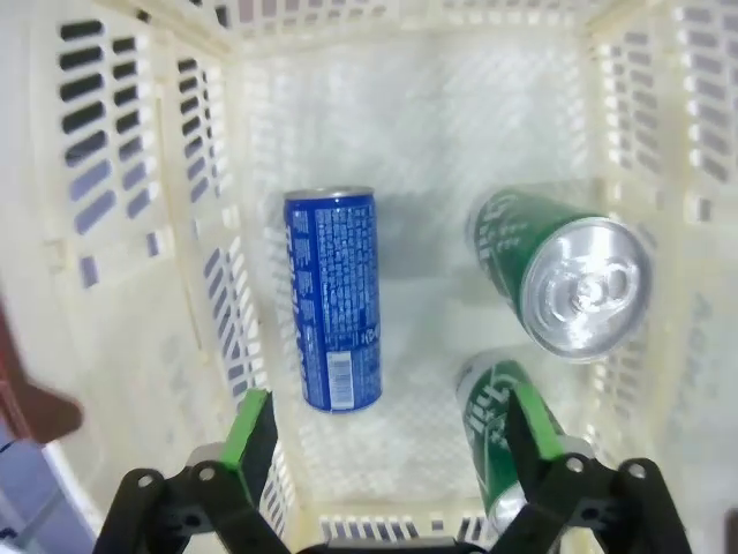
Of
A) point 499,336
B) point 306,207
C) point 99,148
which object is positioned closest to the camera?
point 99,148

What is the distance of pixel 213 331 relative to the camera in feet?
0.680

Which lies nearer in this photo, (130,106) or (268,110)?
(130,106)

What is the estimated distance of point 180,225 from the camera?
0.179m

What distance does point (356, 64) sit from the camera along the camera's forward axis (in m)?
0.229

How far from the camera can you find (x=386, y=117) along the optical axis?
237mm

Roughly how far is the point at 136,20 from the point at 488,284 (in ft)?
0.806

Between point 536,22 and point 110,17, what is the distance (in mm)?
223

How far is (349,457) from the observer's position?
313 mm

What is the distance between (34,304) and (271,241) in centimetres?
18.2

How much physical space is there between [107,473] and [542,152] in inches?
10.74

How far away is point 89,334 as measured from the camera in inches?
4.45

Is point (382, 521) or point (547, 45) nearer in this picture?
point (547, 45)

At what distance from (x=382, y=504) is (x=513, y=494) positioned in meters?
0.200

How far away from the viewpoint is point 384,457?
31.1cm

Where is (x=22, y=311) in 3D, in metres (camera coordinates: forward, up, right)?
(0.084, -0.007, -0.092)

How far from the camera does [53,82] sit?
92 millimetres

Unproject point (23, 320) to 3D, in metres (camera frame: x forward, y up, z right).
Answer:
(0.084, -0.009, -0.092)

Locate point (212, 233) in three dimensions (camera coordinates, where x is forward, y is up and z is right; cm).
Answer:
(21.4, 2.8, -8.3)

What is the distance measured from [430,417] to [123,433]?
0.729 ft

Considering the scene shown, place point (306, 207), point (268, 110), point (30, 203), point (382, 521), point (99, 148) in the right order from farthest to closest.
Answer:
point (382, 521) > point (268, 110) > point (306, 207) > point (99, 148) > point (30, 203)

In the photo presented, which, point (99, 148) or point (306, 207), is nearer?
point (99, 148)

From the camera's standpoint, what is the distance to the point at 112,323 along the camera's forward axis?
126 millimetres
